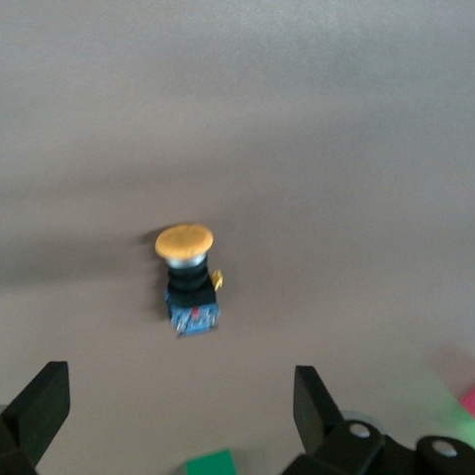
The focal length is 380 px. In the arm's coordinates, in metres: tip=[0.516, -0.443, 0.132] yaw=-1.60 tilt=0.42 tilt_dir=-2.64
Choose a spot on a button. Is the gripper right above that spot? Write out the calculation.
Button: pixel (187, 281)
Where the gripper would land: (151, 253)
Offset right in the picture ≈ 0.021 m
Offset up in the picture ≈ -0.010 m
Picture right, in the arm's axes = (cos(yaw), sin(yaw)) = (cos(-1.60), sin(-1.60)) = (-0.029, -1.000)
Picture up, in the arm's axes = (-sin(yaw), cos(yaw)) = (1.000, -0.029)
Move = offset right × picture right + offset up × picture up = 0.021 × (-0.029, -1.000) + (-0.010) × (1.000, -0.029) = (-0.011, -0.021) m
New position = tip + move = (0.516, -0.443) + (-0.011, -0.021) = (0.505, -0.464) m
Distance to move = √((-0.011)² + (-0.021)²) = 0.024 m
Lined up (within 0.02 m)? 0.024 ≥ 0.02, so no
